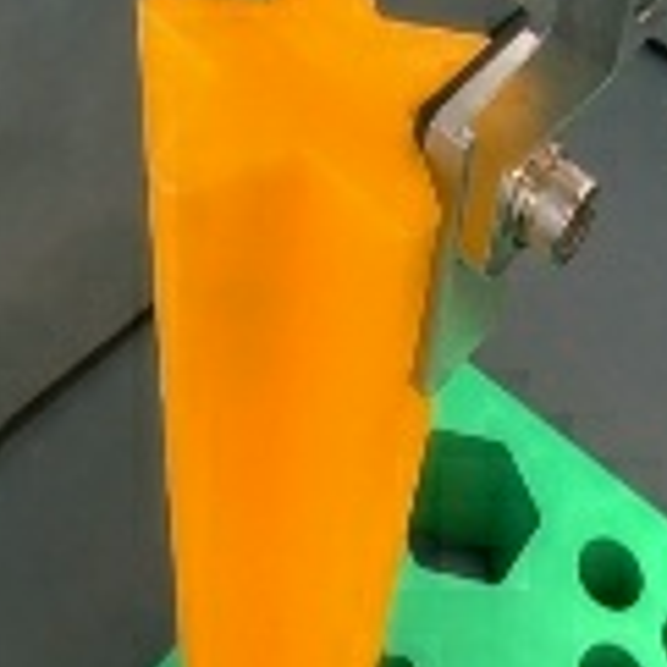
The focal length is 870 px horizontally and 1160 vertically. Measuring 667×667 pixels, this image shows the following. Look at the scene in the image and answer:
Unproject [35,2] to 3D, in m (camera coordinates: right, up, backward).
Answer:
(-0.132, 0.110, -0.384)

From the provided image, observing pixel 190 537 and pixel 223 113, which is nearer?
pixel 223 113

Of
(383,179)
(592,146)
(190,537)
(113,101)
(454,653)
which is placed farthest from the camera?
(592,146)

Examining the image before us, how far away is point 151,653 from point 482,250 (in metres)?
0.24

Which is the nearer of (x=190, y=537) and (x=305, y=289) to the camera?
(x=305, y=289)

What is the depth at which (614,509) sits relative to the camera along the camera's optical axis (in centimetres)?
30.6

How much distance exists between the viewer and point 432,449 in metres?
0.33

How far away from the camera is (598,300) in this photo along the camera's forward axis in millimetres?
436

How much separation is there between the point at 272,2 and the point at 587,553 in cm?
21.4

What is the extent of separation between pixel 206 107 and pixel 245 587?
0.08 m

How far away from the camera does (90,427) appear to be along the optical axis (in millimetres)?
377

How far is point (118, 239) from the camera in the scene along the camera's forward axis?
1.341 feet

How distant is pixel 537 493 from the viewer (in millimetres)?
309

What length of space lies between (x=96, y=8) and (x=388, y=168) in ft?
1.05

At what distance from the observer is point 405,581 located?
287 millimetres

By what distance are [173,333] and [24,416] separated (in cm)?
26.9

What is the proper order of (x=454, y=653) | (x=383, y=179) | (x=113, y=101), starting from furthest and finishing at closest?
(x=113, y=101) > (x=454, y=653) > (x=383, y=179)

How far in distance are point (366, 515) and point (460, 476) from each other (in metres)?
0.18

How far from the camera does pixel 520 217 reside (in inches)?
4.56

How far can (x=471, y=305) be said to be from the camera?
0.434 ft

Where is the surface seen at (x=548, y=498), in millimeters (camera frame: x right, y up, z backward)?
(76, -44, -308)

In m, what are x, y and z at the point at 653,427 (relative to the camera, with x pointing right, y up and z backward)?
(0.143, -0.032, -0.392)
